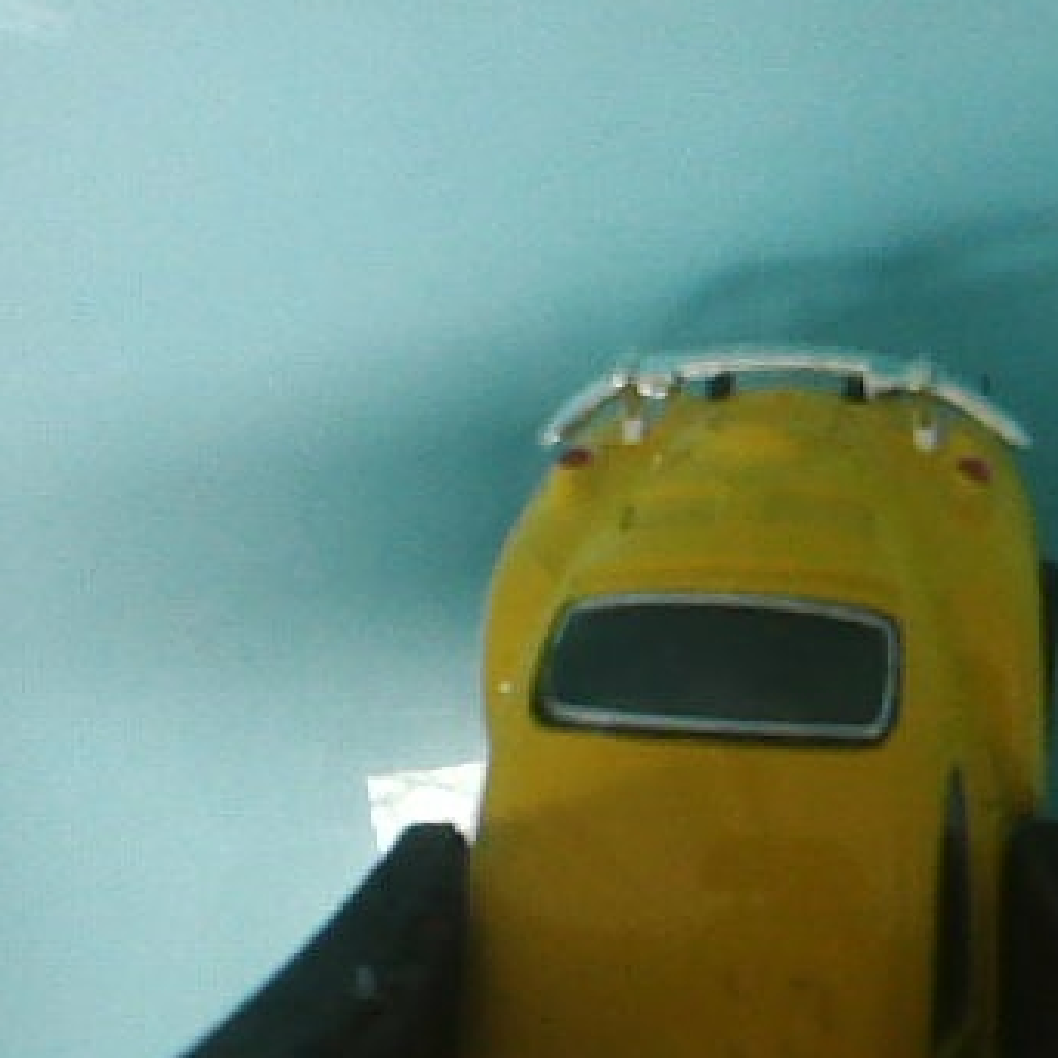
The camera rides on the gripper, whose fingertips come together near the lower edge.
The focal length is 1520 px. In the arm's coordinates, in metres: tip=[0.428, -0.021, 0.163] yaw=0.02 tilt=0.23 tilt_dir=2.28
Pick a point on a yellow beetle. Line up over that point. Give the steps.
Yellow beetle: pixel (762, 620)
Where the gripper would land: (735, 1014)
Error right in the picture ≈ 0.001 m
Error up in the picture ≈ 0.031 m
Picture right, in the arm's axes = (cos(yaw), sin(yaw)) = (cos(0.02), sin(0.02)) = (1.000, 0.020)
Picture up, in the arm's axes = (-sin(yaw), cos(yaw)) = (-0.020, 1.000)
Move = error right · picture right + error up · picture up = 0.001 · (1.000, 0.020) + 0.031 · (-0.020, 1.000) = (0.000, 0.031) m
New position = tip + move = (0.428, -0.021) + (0.000, 0.031) = (0.428, 0.010) m
Distance to move = √(0.000² + 0.031²) = 0.031 m
Lined up before the move (within 0.02 m)? 0.031 ≥ 0.02, so no
